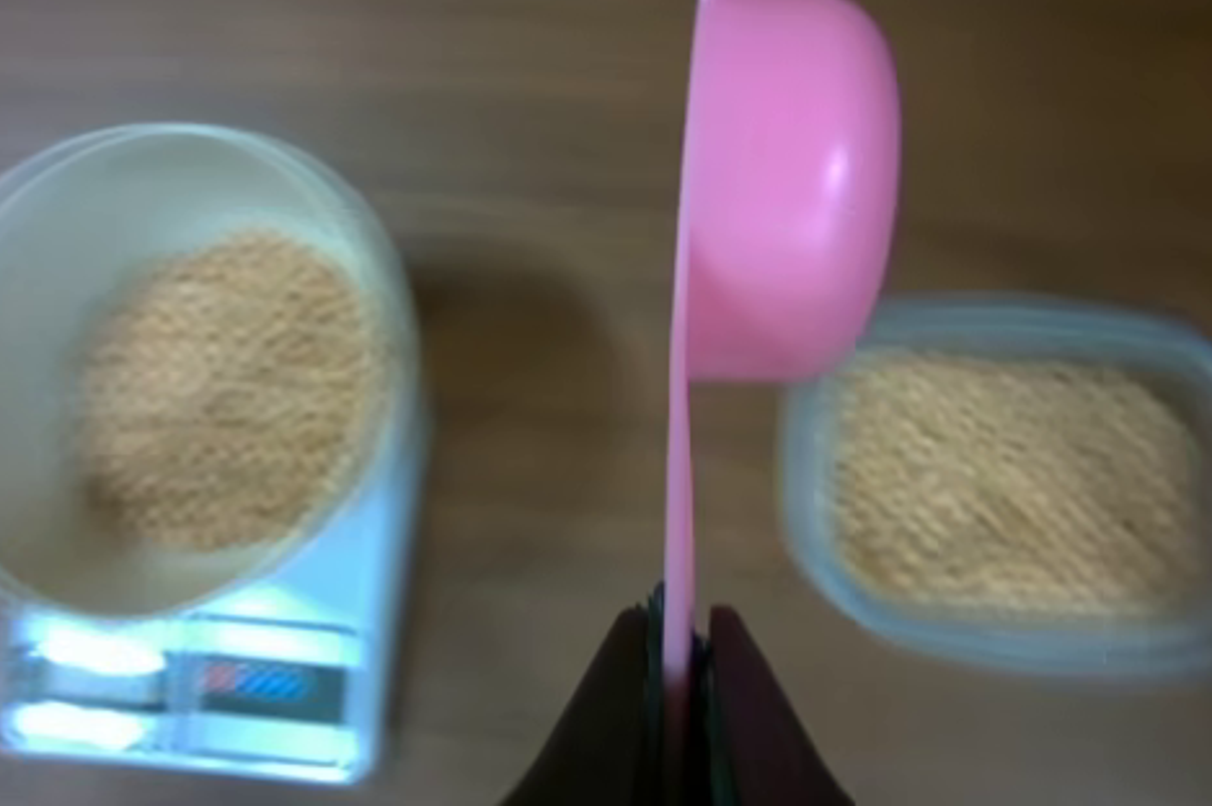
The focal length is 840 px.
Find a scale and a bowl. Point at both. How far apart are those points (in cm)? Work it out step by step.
Scale: pixel (239, 688), depth ≈ 33.3 cm
Bowl: pixel (135, 195), depth ≈ 31.5 cm
Offset in the image plane ≈ 19.7 cm
Depth offset = 33.3 − 31.5 = 1.8 cm
Total distance = √(offset in the image plane² + depth offset²) = √(19.7² + 1.8²) = 19.8 cm
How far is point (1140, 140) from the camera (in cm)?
38.5
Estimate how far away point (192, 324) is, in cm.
32.3
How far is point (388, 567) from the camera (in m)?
0.34
